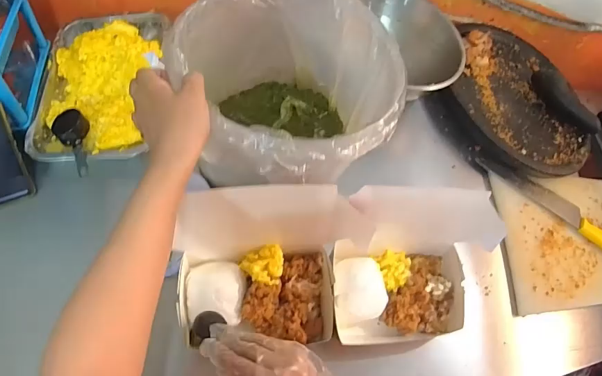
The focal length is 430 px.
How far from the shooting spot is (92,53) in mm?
607

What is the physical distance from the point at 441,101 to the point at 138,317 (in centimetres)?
65.1

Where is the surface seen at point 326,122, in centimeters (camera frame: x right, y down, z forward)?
(3.9, -9.9, 64.1)

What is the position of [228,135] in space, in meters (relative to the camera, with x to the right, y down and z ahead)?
(-0.067, -0.050, 0.399)

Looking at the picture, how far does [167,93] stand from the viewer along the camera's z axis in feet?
1.235

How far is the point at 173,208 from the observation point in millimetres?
347

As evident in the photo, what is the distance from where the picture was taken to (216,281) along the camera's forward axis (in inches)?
19.79

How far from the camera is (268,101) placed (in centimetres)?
66.1

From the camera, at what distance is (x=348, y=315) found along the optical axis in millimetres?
524

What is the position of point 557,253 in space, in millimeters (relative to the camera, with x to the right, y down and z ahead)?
(453, 91, 644)

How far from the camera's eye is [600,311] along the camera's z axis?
0.618 m

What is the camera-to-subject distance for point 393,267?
1.878 feet

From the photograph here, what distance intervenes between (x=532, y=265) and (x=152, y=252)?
0.585 m

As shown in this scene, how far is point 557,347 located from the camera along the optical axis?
0.635 meters
